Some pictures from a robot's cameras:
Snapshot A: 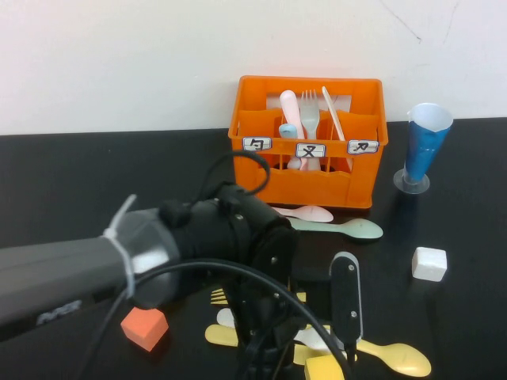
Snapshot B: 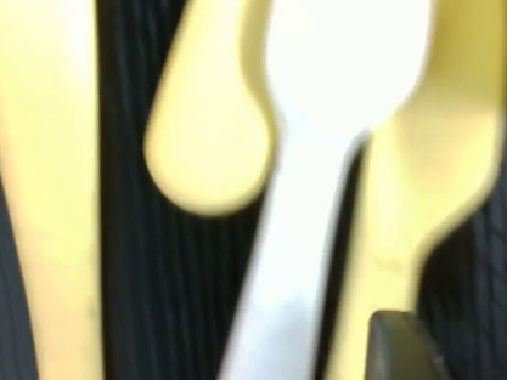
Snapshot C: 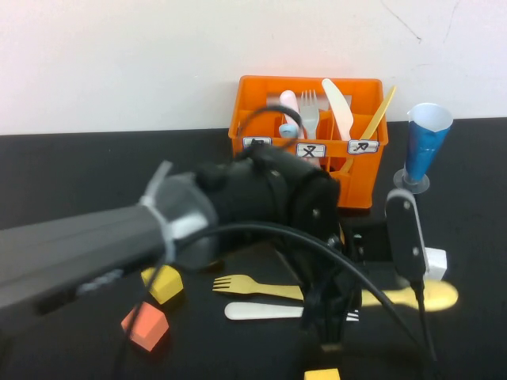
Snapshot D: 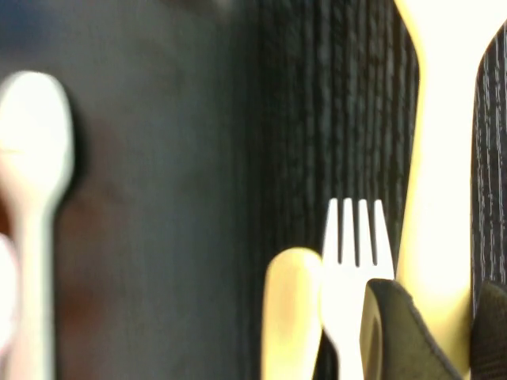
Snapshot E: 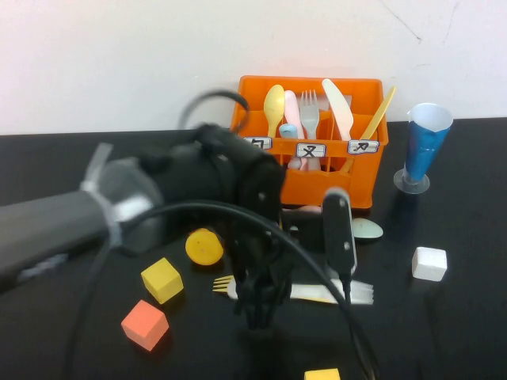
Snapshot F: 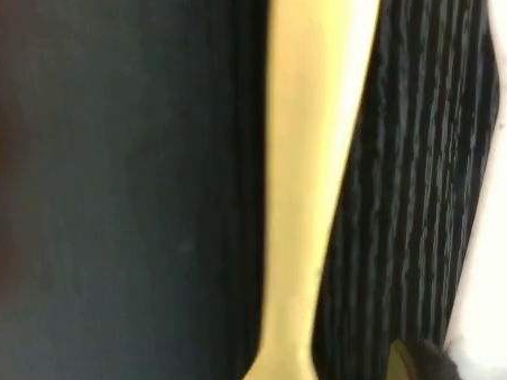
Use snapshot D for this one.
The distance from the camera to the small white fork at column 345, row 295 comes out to 0.195 metres.
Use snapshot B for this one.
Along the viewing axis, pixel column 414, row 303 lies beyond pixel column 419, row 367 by 0.054 metres.
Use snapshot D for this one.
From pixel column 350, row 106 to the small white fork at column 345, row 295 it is 0.083 metres.
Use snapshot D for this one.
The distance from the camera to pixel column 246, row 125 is 0.229 metres.
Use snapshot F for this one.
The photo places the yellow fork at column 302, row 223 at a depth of 0.172 metres.
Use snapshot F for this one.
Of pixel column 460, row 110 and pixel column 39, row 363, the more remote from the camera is pixel column 39, row 363.
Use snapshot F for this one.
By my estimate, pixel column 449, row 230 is 0.174 metres from the camera.
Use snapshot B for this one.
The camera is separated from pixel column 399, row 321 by 0.108 metres.
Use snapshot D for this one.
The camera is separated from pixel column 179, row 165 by 0.240 metres.
